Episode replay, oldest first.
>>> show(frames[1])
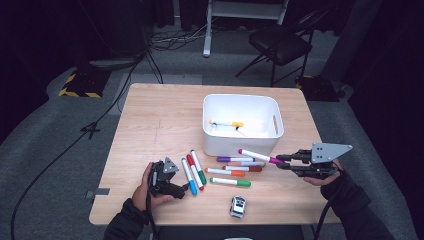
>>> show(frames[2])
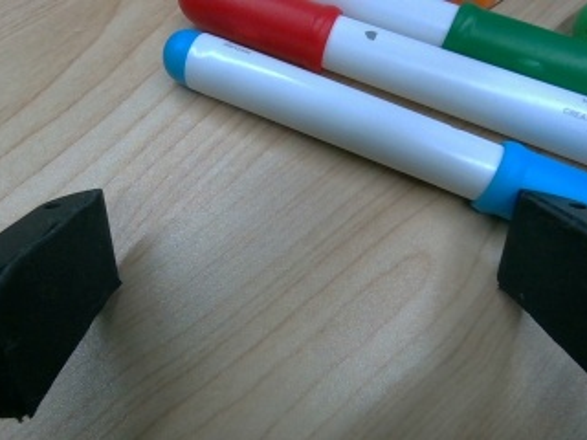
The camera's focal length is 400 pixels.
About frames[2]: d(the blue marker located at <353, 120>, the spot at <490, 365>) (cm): 6.5
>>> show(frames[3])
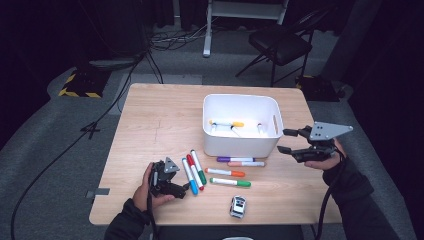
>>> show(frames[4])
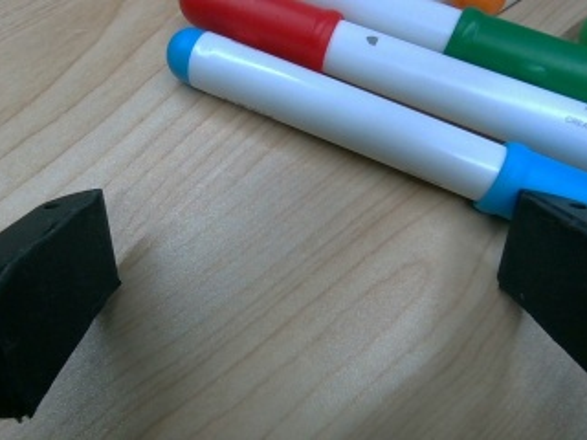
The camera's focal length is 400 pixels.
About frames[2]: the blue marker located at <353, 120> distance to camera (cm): 9.8
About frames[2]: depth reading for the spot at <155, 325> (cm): 9.1
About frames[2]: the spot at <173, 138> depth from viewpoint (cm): 11.0
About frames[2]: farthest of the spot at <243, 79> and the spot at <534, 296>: spot at <243, 79>
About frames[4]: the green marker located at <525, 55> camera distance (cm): 10.6
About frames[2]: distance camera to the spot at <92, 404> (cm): 8.5
